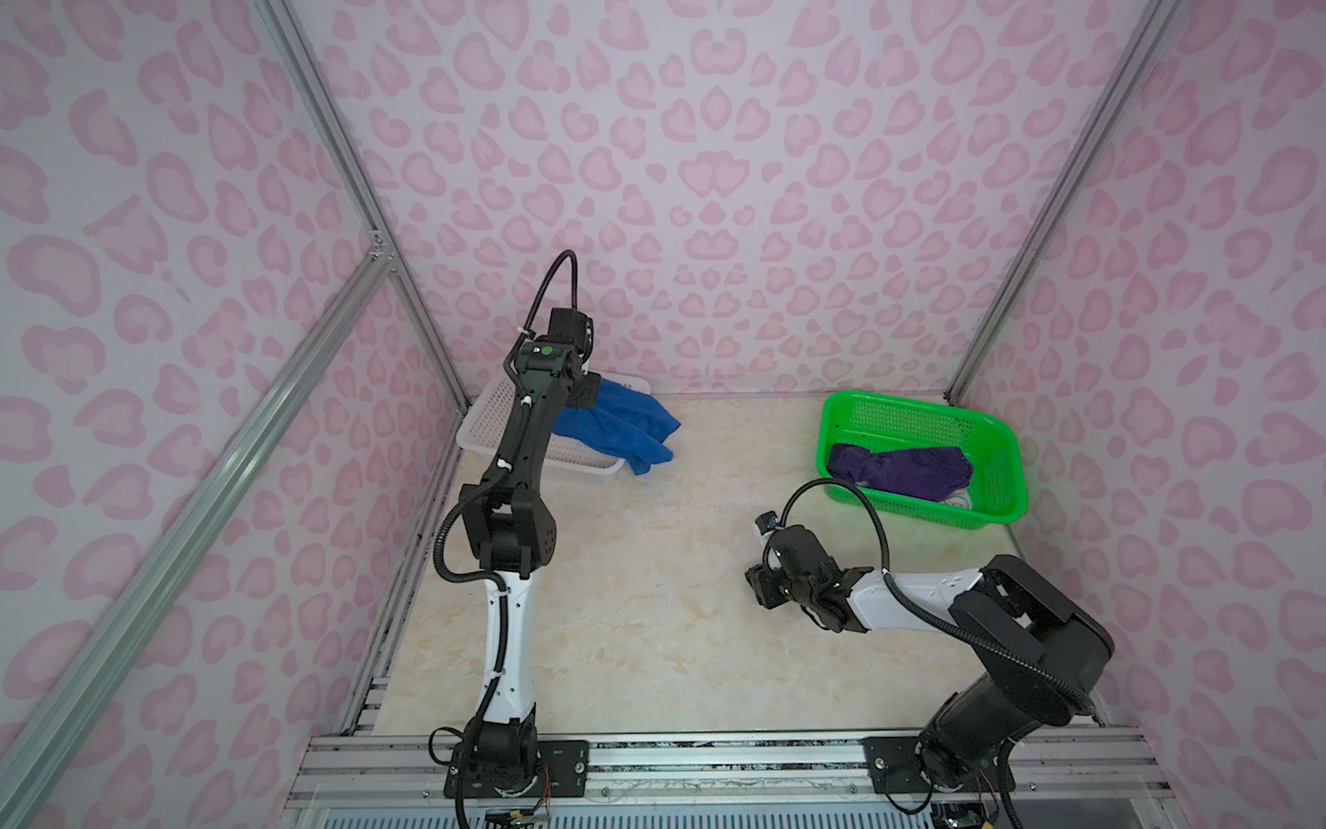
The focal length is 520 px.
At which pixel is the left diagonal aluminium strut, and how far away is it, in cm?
(367, 273), 88.1 cm
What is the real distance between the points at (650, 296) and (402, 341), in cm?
50.4
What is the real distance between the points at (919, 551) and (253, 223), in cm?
117.2
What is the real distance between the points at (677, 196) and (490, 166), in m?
0.320
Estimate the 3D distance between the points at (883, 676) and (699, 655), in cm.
29.8
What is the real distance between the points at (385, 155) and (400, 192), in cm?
6.0
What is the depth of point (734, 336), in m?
1.142
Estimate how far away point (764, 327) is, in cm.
112.6
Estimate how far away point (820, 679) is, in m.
0.833
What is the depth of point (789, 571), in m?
0.746
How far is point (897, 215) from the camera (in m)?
0.942
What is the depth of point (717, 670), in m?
0.843
